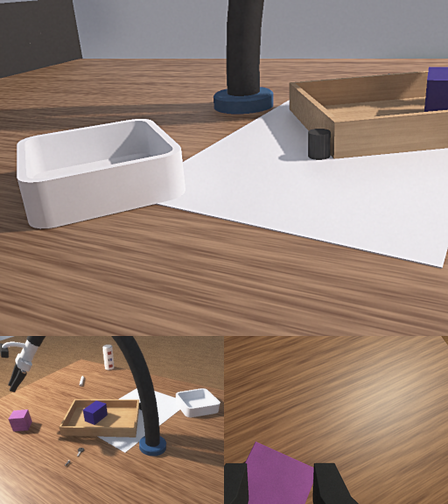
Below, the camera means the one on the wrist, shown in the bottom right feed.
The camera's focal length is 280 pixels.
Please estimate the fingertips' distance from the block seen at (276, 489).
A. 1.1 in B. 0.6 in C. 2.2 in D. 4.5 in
D
